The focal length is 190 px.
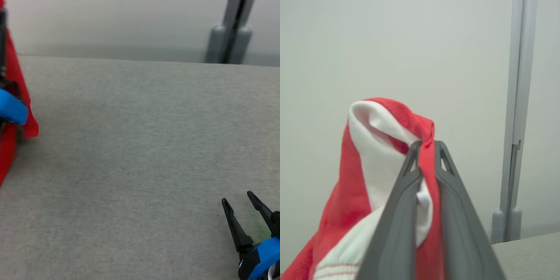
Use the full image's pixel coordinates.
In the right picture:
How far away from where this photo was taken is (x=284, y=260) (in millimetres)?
768

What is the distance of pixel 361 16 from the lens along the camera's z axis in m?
0.500

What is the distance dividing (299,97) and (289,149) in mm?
172

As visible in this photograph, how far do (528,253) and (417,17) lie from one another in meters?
0.617

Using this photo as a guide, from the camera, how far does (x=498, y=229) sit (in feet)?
2.269

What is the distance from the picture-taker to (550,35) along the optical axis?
0.507 metres

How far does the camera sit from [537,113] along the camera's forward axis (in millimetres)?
571

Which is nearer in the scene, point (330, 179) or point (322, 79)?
point (322, 79)

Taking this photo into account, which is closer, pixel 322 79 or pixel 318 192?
pixel 322 79

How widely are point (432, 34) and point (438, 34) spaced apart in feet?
0.053

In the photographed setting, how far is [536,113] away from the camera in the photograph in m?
0.572

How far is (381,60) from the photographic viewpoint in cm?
53.4

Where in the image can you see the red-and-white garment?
(356, 194)

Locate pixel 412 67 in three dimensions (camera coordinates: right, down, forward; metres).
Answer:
(-0.021, -0.207, 0.541)

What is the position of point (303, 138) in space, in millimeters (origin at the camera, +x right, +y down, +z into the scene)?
(-351, -6, 599)

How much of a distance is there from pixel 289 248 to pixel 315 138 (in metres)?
0.482

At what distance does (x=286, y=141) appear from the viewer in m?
0.601
